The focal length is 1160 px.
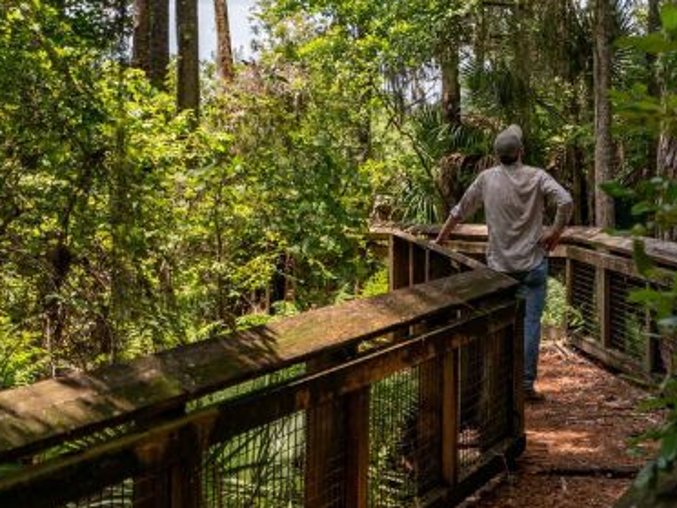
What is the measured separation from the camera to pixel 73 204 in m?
8.80

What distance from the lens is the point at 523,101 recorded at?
1997 centimetres

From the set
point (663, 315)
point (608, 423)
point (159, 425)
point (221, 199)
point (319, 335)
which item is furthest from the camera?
point (221, 199)

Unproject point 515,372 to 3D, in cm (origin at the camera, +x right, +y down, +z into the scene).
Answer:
(109, 73, 706)

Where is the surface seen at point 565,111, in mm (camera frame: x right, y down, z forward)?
(4428, -2785, 22332)

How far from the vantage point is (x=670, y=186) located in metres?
2.48

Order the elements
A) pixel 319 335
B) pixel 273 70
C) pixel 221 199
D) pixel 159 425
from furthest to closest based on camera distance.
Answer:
pixel 273 70, pixel 221 199, pixel 319 335, pixel 159 425

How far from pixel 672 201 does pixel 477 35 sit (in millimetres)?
17961

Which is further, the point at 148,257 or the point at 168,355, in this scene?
the point at 148,257

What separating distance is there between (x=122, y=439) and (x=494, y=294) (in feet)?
11.1

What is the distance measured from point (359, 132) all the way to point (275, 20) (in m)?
3.45

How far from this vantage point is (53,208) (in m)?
9.33

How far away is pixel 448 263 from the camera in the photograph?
972 cm

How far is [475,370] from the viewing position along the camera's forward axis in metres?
6.65

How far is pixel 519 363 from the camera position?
7116 millimetres

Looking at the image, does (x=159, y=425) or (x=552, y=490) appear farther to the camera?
(x=552, y=490)

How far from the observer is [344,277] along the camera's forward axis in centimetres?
1616

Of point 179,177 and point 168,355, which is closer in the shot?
point 168,355

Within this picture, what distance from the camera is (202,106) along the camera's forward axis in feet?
62.0

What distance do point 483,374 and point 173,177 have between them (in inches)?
240

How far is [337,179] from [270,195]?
1.63 m

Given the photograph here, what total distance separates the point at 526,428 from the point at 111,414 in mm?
4911

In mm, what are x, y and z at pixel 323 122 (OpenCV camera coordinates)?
(-244, -2166, 19272)
